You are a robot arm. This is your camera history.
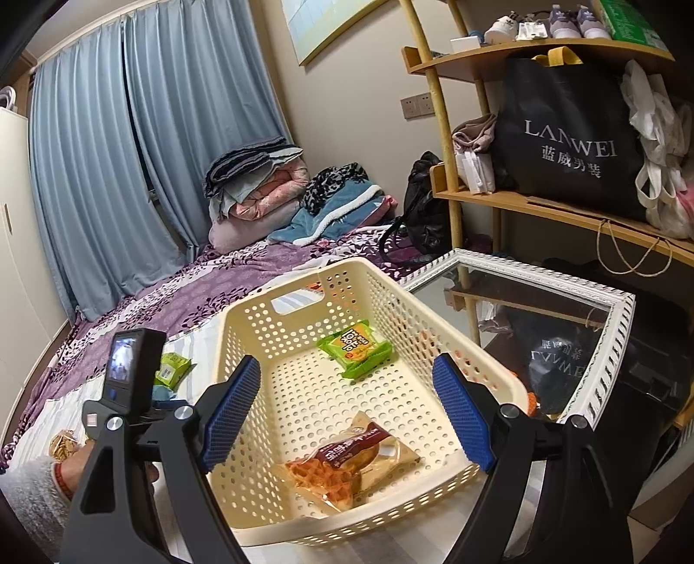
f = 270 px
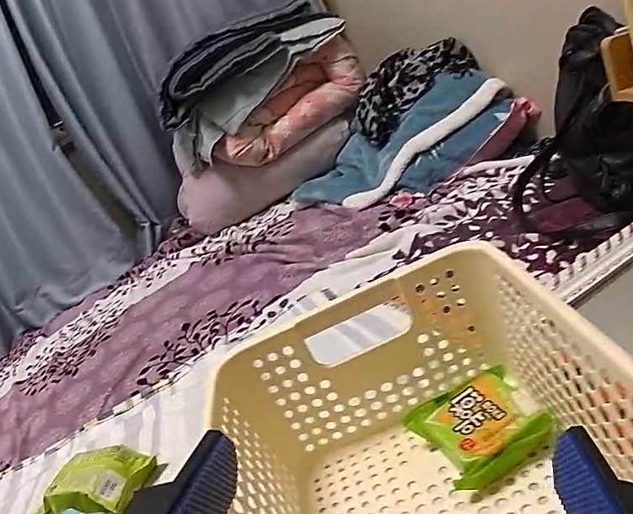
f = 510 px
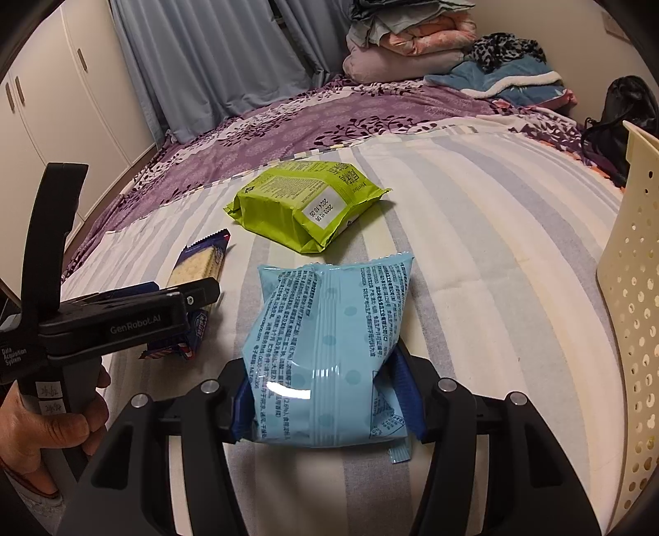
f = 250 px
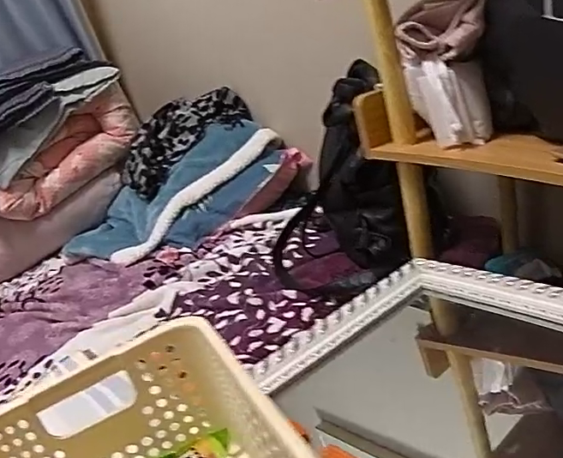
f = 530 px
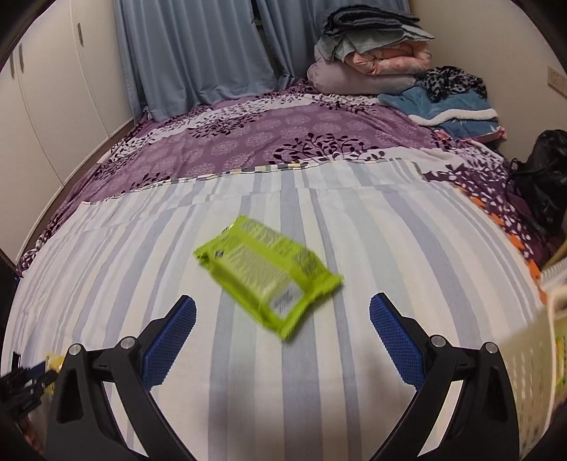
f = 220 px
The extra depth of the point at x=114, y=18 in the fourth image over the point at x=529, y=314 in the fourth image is 122 cm.
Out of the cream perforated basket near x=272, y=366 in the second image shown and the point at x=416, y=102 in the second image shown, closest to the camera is the cream perforated basket near x=272, y=366 in the second image shown.
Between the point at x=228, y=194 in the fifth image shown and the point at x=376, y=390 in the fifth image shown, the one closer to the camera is the point at x=376, y=390 in the fifth image shown.
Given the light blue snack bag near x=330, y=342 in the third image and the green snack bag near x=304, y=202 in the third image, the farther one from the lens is the green snack bag.
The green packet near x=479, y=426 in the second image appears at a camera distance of 28 cm.
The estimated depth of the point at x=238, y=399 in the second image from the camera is 32 cm.
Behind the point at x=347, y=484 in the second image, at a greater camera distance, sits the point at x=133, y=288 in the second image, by 108 cm.
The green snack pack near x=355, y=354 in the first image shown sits 30 cm from the camera.
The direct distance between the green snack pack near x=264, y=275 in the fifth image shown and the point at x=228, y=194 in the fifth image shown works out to 31 cm.
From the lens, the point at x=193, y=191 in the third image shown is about 57 cm away.
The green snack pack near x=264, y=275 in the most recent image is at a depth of 18 cm.
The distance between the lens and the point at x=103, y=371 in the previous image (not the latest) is 33 cm.
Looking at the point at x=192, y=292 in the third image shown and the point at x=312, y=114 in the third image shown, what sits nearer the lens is the point at x=192, y=292 in the third image shown.
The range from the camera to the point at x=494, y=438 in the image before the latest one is 32 cm.
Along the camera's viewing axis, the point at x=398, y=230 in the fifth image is 25 cm out.
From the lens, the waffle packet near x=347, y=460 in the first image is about 18 cm away.
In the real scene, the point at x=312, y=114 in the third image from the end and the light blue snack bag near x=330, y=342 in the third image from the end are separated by 89 cm, point to point.
